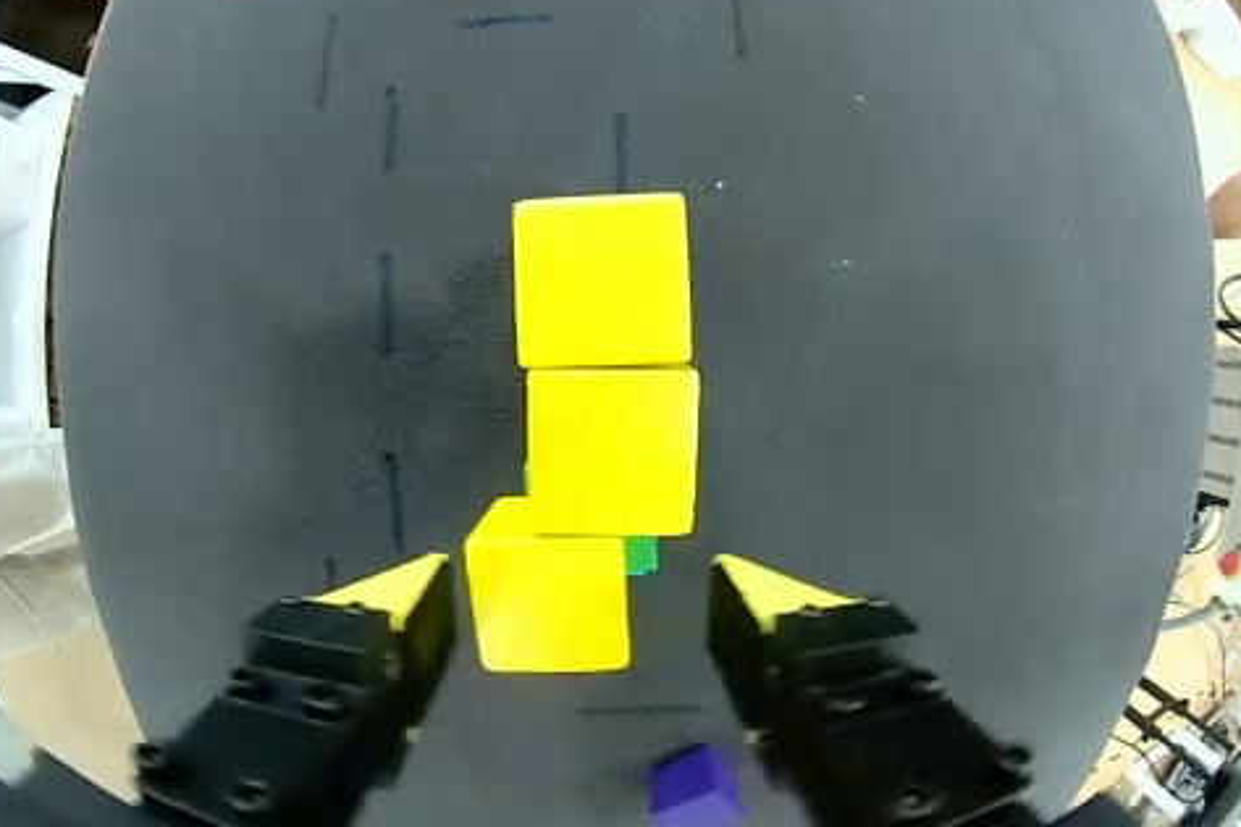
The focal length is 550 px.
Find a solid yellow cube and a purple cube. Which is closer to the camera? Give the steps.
Solid yellow cube: at (602, 297), depth: about 9.5 cm
Purple cube: at (696, 788), depth: about 16.5 cm
Compare the depths: 9.5 < 16.5
Closer to the camera: solid yellow cube
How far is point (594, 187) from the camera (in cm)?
18.2
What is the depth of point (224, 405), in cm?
19.3
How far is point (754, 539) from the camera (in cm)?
18.5
